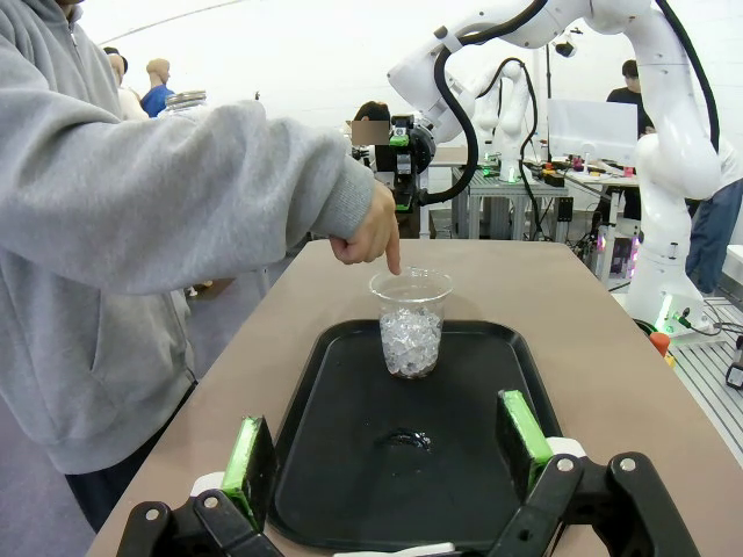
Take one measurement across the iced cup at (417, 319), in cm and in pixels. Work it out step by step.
Real span ≈ 12.5 cm
Endpoints: (407, 268), (428, 374)
Span in pixels = √((428 - 407)² + (374 - 268)²) = 108 px
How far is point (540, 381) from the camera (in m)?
0.427
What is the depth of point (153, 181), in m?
0.268
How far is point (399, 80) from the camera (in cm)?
70.4
